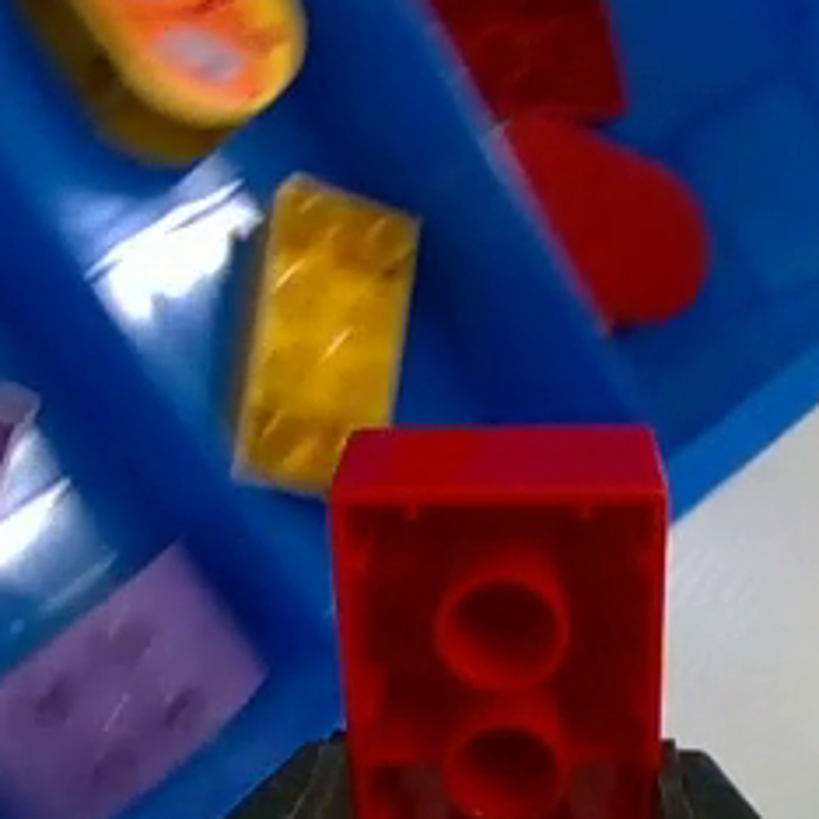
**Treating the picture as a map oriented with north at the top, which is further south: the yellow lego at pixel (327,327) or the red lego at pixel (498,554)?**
the red lego

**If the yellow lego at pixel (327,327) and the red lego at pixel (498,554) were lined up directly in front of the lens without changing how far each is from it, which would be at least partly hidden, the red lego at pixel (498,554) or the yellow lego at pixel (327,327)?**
the yellow lego

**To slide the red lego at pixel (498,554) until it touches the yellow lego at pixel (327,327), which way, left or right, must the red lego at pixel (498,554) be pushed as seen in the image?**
left

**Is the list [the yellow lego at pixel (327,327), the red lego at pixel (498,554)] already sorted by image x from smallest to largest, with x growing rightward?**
yes

